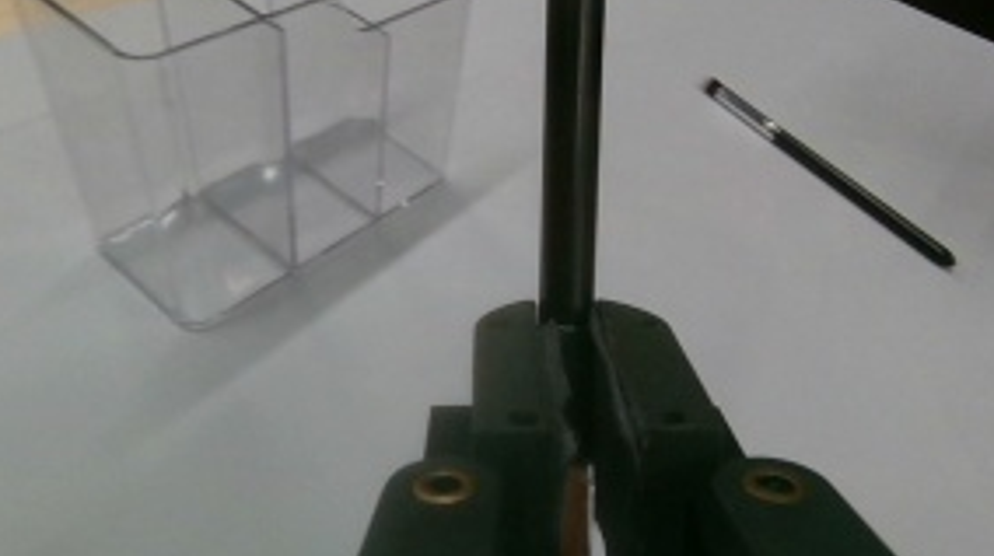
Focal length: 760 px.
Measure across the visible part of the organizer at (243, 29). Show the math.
Actual size ~ 13.4 cm
Edges: (67, 155), (462, 24)
Size in pixels = sqrt((462 - 67)**2 + (155 - 24)**2) = 416 px
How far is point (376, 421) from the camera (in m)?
0.24
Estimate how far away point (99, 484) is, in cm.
21.2
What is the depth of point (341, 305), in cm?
26.8
